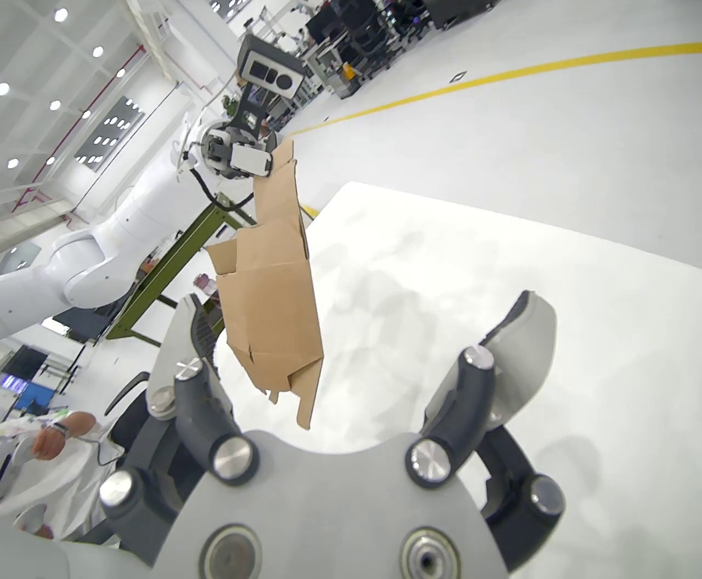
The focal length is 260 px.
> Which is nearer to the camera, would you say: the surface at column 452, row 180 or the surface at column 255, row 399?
surface at column 255, row 399
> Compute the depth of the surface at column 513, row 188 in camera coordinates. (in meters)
1.14
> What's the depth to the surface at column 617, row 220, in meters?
0.79
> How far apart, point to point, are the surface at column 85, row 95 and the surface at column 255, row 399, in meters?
6.80
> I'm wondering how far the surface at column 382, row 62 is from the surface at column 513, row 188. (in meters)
3.21
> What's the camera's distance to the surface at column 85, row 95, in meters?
4.21
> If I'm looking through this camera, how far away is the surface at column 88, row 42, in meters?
3.51
